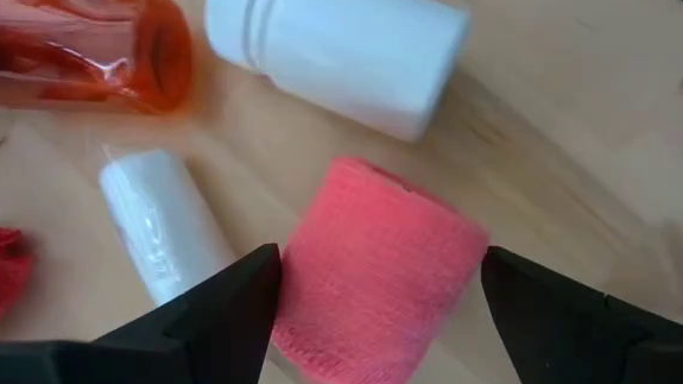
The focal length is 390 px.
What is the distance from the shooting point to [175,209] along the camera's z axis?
6.03 inches

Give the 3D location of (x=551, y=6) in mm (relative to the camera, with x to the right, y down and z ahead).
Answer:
(92, -81, 166)

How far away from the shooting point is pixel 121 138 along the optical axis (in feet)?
0.593

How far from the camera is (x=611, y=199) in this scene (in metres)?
0.160

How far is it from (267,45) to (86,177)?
0.116 meters

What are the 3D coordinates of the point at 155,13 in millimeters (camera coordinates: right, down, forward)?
(-73, -69, 150)

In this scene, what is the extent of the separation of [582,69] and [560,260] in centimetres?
8.3

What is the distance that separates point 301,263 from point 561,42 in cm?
14.9

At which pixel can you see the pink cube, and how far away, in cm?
(379,279), 9.4 cm

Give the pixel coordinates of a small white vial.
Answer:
(159, 220)

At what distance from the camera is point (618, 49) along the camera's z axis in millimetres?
161

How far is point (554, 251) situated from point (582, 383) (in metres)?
0.106

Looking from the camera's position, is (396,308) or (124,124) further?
(124,124)

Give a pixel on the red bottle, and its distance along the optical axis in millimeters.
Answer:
(77, 43), 145 millimeters

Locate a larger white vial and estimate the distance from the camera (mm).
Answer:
[334, 43], 122 mm

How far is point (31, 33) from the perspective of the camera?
14.6 cm

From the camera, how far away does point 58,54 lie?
0.146 meters

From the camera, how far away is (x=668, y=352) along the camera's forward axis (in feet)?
0.170

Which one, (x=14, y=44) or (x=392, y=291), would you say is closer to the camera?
(x=392, y=291)

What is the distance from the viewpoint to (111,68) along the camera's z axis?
145mm
